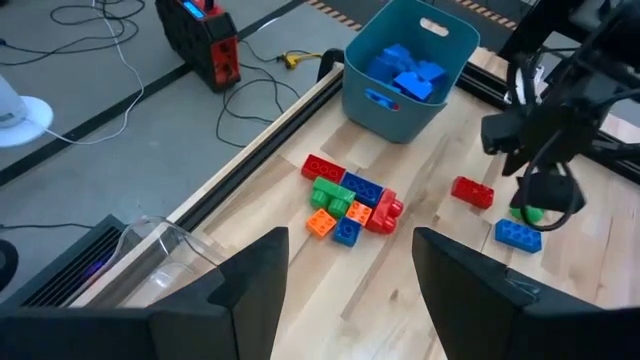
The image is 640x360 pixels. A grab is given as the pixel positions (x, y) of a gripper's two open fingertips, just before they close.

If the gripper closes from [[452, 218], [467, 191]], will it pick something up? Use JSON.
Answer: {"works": false, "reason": "finger_hits_object"}

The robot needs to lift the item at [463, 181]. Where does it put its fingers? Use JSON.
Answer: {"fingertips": [[465, 210], [473, 177]]}

